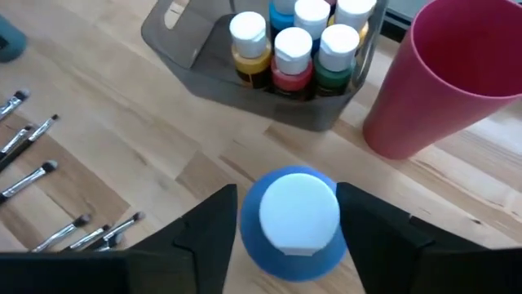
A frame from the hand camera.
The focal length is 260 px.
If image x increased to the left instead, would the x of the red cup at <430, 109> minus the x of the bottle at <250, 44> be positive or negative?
Negative
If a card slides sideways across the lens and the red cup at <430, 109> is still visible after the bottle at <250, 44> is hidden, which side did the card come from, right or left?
Left
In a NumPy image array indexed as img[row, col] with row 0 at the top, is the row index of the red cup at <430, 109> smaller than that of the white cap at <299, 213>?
Yes
